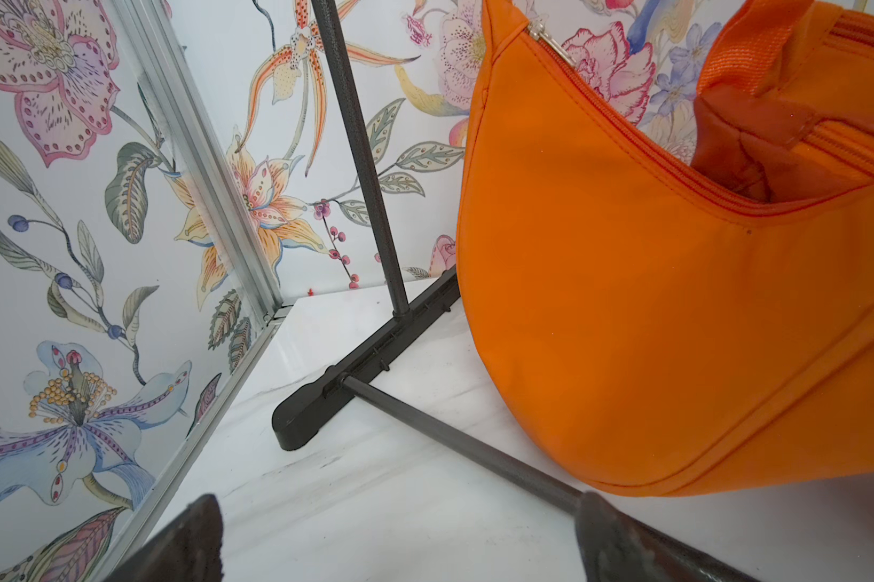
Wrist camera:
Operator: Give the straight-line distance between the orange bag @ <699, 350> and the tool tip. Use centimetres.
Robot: 13.3 centimeters
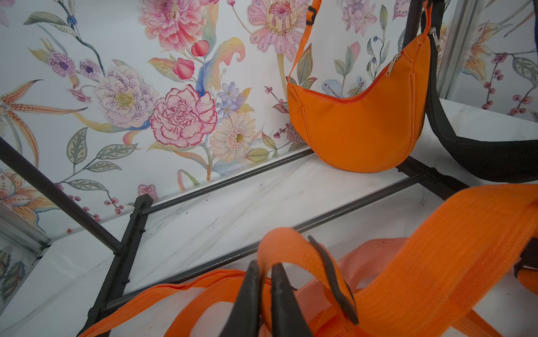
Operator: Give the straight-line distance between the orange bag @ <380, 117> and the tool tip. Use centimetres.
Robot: 35.5 centimeters
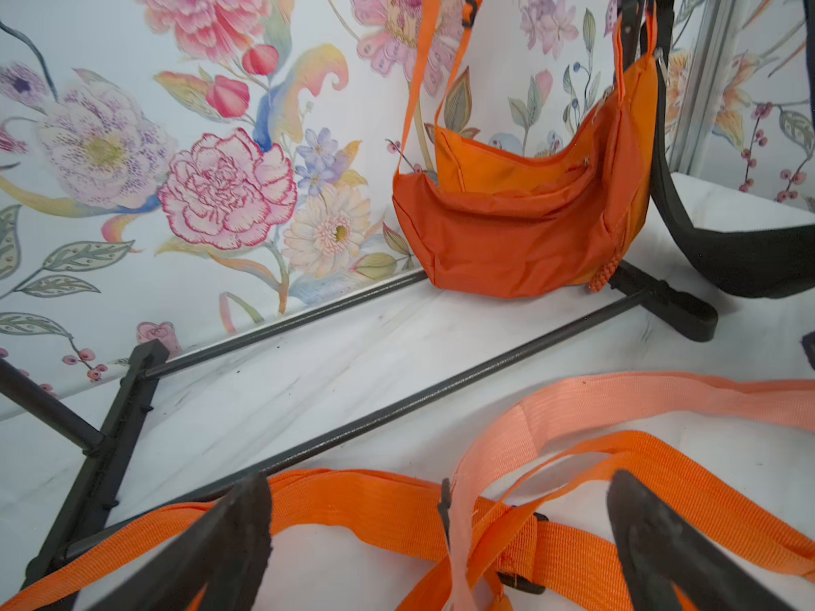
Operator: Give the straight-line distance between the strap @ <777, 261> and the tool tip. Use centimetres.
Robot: 32.8 centimeters
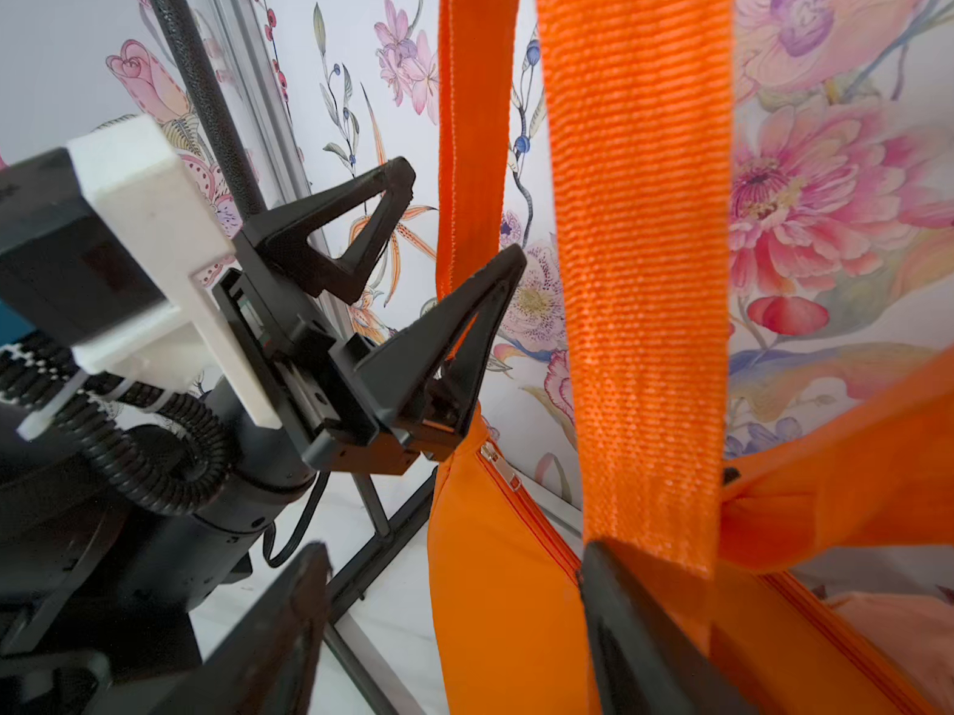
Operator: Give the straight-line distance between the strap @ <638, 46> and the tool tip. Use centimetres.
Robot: 10.0 centimeters
